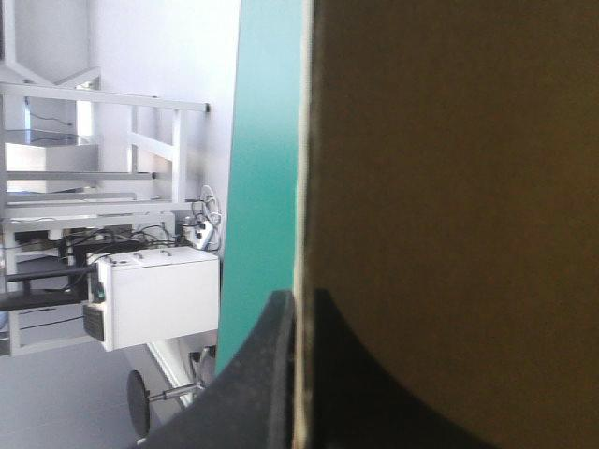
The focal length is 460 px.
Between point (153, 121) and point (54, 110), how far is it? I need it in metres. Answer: 2.436m
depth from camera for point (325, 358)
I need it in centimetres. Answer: 8.4cm
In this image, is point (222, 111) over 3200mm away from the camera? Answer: no
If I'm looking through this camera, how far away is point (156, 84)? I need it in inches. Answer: 130.9in
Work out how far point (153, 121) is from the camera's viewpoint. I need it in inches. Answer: 131.7in
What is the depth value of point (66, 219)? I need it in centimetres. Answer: 246.5cm
